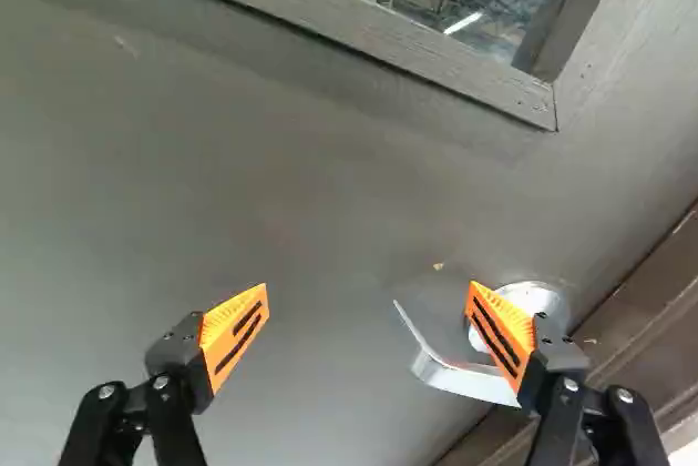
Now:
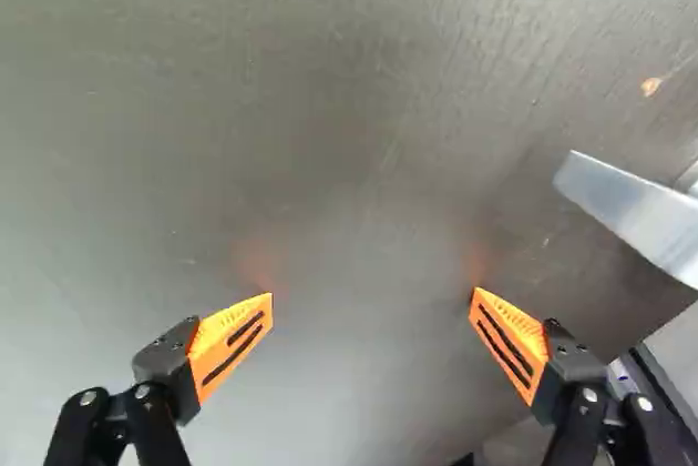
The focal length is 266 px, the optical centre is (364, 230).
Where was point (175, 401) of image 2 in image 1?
on the gripper
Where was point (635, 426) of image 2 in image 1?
on the gripper
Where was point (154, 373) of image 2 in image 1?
on the gripper
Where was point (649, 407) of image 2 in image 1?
on the gripper
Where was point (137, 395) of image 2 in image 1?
on the gripper
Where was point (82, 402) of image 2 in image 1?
on the gripper
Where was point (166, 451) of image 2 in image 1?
on the gripper
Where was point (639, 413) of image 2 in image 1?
on the gripper
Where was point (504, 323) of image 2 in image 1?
moved
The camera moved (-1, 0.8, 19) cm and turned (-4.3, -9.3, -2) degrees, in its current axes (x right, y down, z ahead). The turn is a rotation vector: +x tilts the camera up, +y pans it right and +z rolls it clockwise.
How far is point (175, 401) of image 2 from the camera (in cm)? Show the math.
In image 1: it moves with the camera, so can't triangulate
Depth: about 9.9 cm
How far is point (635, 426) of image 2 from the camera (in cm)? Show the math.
In image 1: it moves with the camera, so can't triangulate
Depth: about 8.9 cm
